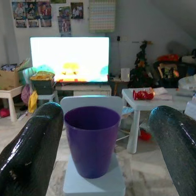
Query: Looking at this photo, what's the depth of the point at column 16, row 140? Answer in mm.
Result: 63 millimetres
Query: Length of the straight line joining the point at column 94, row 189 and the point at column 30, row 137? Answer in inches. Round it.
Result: 33 inches
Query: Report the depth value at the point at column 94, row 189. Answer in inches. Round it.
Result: 31 inches
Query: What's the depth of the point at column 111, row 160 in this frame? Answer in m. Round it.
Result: 0.95 metres
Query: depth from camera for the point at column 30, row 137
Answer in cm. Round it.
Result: 6 centimetres
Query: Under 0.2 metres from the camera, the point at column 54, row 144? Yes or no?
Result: yes
